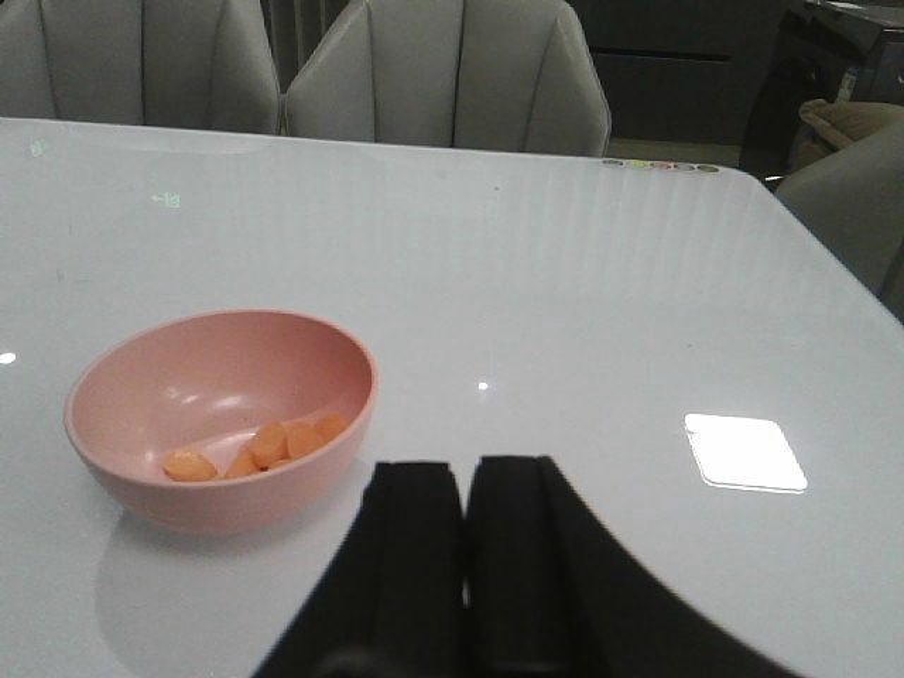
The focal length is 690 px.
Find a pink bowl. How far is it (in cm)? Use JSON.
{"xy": [195, 382], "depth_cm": 37.0}
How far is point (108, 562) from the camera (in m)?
0.31
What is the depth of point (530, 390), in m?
0.43
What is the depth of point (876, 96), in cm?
153.6
